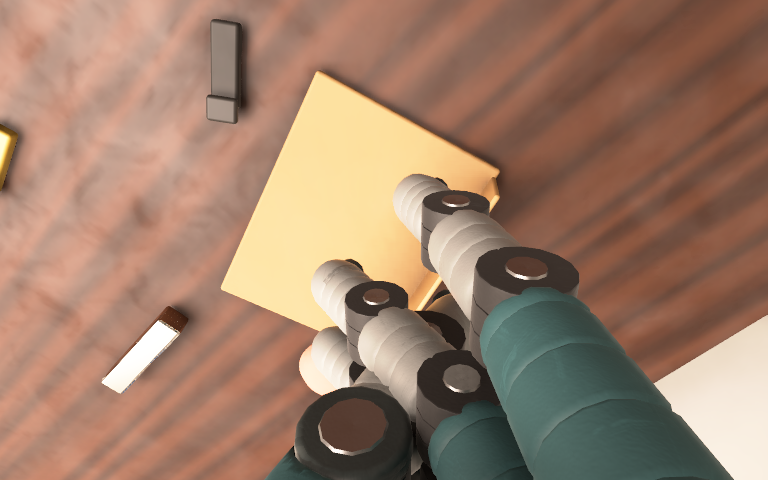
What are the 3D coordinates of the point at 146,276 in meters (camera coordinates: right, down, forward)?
(-0.162, 0.025, 0.317)

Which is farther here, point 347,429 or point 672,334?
point 672,334

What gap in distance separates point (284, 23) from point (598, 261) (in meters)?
0.241

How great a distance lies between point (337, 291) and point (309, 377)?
23.8 centimetres

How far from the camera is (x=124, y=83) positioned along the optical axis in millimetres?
260

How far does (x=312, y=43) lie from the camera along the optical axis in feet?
0.818

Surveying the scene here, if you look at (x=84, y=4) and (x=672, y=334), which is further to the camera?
(x=672, y=334)

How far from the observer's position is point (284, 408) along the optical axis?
0.371 meters

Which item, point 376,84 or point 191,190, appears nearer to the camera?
point 376,84

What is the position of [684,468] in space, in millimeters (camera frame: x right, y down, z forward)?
(29, 22, 45)

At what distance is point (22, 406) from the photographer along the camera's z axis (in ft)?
1.227

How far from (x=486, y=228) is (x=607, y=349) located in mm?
39

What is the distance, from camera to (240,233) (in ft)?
0.989

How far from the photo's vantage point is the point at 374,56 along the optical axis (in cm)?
25.2

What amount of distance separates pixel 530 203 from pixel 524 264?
0.220m

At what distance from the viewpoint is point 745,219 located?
0.292 metres

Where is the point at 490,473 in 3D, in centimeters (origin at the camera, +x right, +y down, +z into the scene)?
(1.6, 3.6, 7.2)

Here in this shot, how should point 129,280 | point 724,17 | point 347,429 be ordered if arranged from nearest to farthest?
point 347,429
point 724,17
point 129,280

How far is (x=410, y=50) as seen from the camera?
0.250m

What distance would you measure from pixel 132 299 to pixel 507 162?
270mm

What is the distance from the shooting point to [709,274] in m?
0.311

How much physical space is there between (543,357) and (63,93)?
30.2 centimetres

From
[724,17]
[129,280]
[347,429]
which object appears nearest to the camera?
[347,429]
